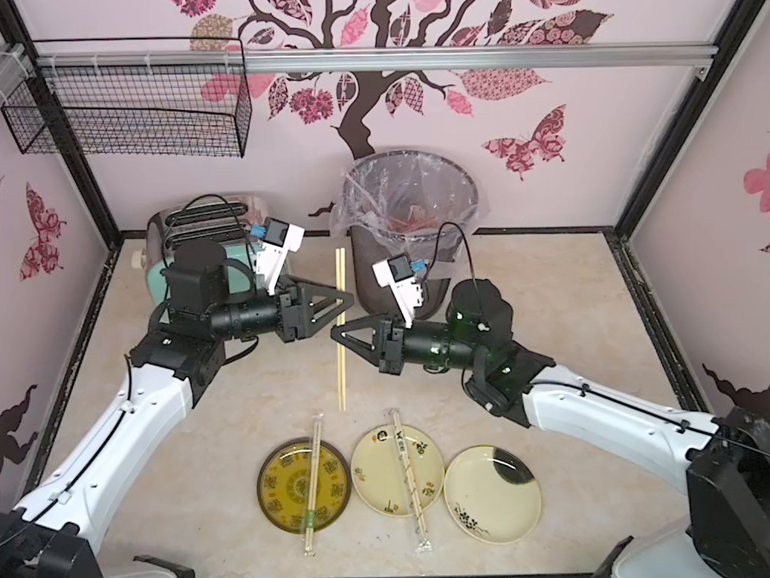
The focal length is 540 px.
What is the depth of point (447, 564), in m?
0.803
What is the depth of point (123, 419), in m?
0.498
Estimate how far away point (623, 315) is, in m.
1.100
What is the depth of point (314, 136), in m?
1.096
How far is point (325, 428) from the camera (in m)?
0.929
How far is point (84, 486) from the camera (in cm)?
44.2
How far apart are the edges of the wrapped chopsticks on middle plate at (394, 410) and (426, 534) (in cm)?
19.9
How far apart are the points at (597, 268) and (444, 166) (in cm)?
46.6
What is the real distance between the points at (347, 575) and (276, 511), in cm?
14.2
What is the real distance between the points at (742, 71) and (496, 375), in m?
0.752
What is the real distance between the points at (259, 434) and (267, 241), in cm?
42.1
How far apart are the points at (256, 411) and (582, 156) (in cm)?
86.1
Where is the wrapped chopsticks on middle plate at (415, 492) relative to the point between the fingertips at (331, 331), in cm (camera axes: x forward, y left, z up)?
12.1, -12.8, -26.4
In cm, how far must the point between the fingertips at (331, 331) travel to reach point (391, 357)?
10.0
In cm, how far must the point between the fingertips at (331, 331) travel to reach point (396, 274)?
12.1
